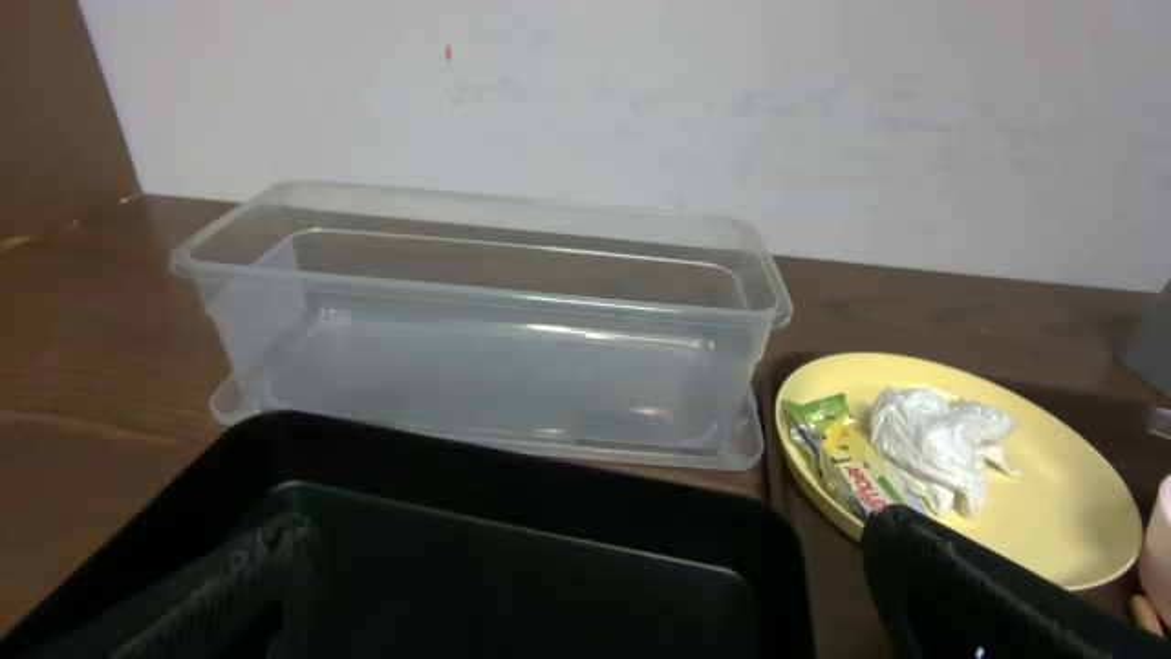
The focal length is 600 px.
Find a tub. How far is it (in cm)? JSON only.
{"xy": [487, 313], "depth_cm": 29.7}
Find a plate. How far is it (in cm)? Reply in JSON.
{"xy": [1043, 495], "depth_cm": 33.7}
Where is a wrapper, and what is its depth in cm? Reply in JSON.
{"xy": [846, 456], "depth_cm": 33.8}
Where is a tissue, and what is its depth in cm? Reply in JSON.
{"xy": [934, 436], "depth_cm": 31.9}
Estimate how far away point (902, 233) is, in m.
0.594
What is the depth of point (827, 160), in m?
0.563
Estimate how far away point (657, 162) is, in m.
0.579
